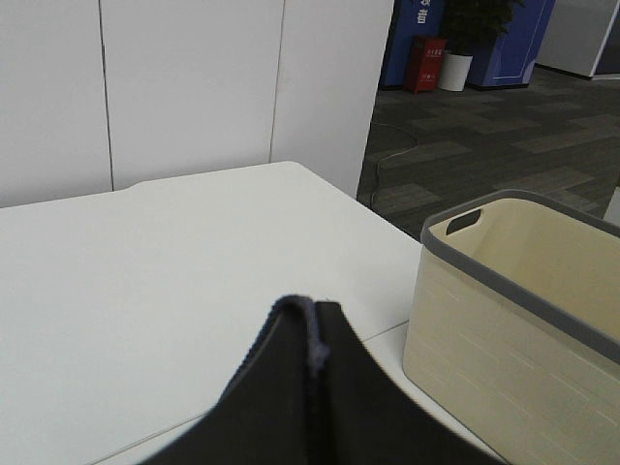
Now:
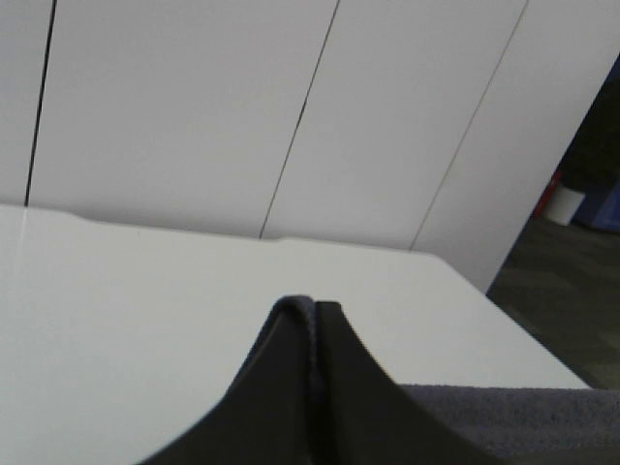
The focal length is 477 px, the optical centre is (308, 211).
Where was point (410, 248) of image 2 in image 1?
[269, 159]
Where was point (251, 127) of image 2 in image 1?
[57, 88]
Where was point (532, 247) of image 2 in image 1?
[430, 120]
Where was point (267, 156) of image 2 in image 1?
[87, 111]
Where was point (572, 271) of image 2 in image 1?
[467, 133]
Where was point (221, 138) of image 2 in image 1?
[30, 106]
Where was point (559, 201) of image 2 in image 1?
[450, 68]
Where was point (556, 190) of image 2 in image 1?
[445, 58]
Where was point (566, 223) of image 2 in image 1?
[460, 88]
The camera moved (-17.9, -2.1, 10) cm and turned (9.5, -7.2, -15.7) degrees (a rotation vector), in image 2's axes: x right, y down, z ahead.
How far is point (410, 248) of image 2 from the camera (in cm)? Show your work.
Same point in image 1: (269, 159)
Lens distortion: small
Corrected for the turn = (269, 159) rotated by (-9.5, 7.2, 15.7) degrees = (333, 237)
Shift in x = 333 - 410 = -77 px
Pixels from centre = 333 - 308 = 25 px
Depth = (focal length · move right - pixels from centre · move ahead) / shift = (477 · (-17.9) - 25 · 10) / (-77) = (-8538.3 - 250) / (-77) = -8788.3 / (-77) = 114.1 cm
